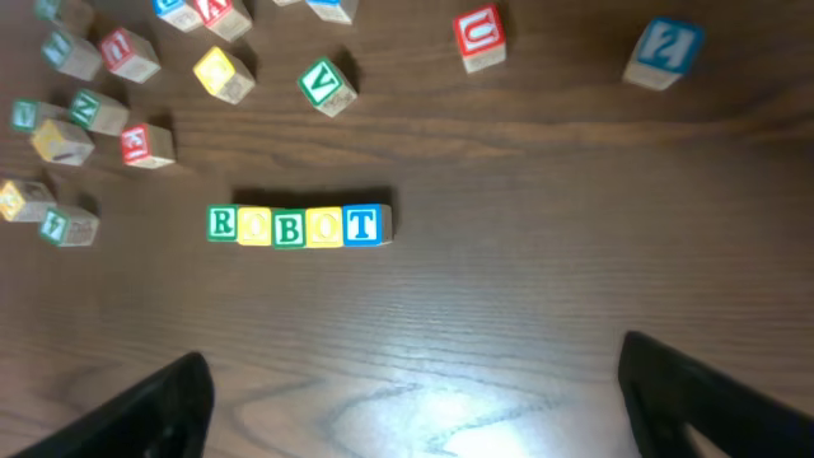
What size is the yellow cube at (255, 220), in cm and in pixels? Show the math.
True size ≈ 3.0 cm
Opposite edges: (255, 208), (255, 244)
Apparent size = 244 - 208 = 36 px
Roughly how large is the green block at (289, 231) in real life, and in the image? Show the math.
True size ≈ 3.0 cm
Opposite edges: (289, 210), (289, 248)
Apparent size = 248 - 210 = 38 px
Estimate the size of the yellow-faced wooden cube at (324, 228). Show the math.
True size ≈ 3.0 cm
Opposite edges: (324, 208), (324, 247)
Apparent size = 247 - 208 = 39 px
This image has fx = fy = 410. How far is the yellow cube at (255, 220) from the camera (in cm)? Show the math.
Distance from the camera = focal length × true size / apparent size = 410 × 3.0 / 36 = 34.2 cm
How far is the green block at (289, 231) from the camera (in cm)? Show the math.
Distance from the camera = focal length × true size / apparent size = 410 × 3.0 / 38 = 32.4 cm
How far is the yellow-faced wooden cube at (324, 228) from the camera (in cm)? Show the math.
Distance from the camera = focal length × true size / apparent size = 410 × 3.0 / 39 = 31.5 cm
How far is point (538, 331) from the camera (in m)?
0.30
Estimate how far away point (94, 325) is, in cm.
41.3
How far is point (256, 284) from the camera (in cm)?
36.5
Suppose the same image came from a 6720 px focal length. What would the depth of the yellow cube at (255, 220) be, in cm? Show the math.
Distance from the camera = focal length × true size / apparent size = 6720 × 3.0 / 36 = 560.0 cm
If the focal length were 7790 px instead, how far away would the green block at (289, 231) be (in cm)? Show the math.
Distance from the camera = focal length × true size / apparent size = 7790 × 3.0 / 38 = 615.0 cm
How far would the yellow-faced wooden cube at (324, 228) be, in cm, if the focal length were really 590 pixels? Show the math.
Distance from the camera = focal length × true size / apparent size = 590 × 3.0 / 39 = 45.4 cm
